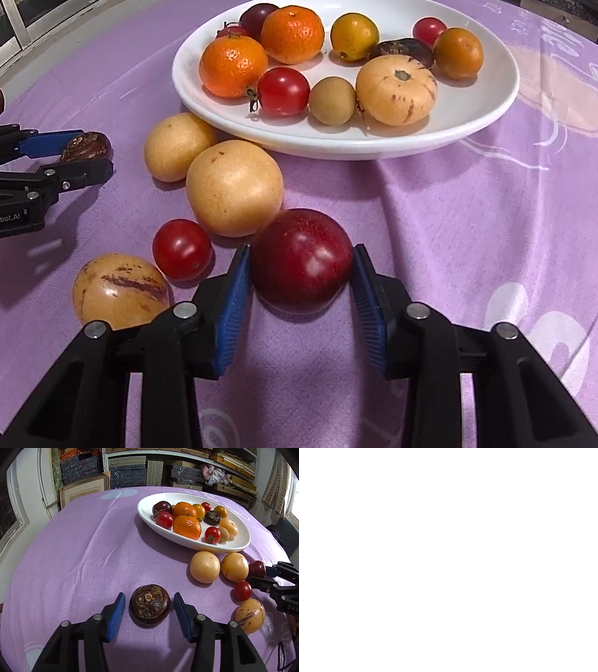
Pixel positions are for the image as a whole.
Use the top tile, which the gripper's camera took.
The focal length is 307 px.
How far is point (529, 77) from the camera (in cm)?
22.3
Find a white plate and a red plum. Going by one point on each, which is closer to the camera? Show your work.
White plate: pixel (479, 120), depth ≈ 12.7 cm
Red plum: pixel (301, 259), depth ≈ 10.2 cm
Compare the depths: 10.2 < 12.7
Closer to the camera: red plum
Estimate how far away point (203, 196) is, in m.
0.126
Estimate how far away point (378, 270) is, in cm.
12.6
